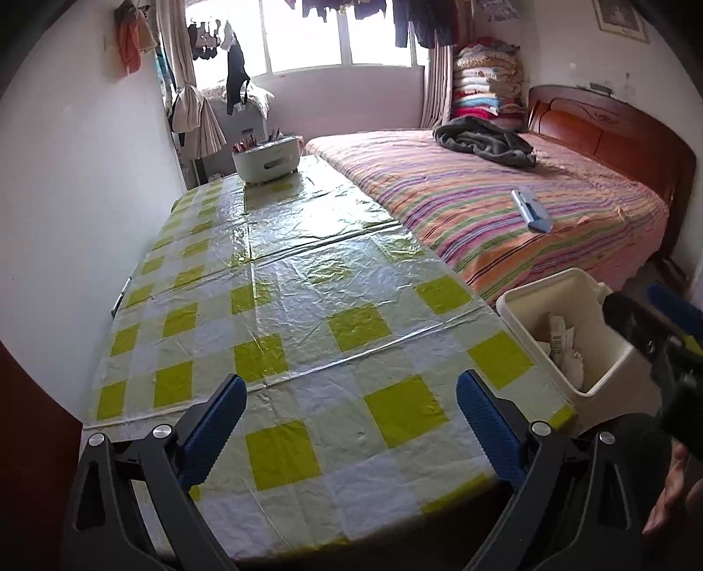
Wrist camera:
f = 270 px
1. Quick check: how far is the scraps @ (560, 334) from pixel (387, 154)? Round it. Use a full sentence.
A string stretched from the scraps @ (560, 334) to pixel (387, 154) would measure 0.81 metres.
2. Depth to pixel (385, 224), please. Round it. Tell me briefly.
The depth at pixel (385, 224) is 0.46 metres.
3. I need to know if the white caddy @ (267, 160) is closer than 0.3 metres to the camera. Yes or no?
no
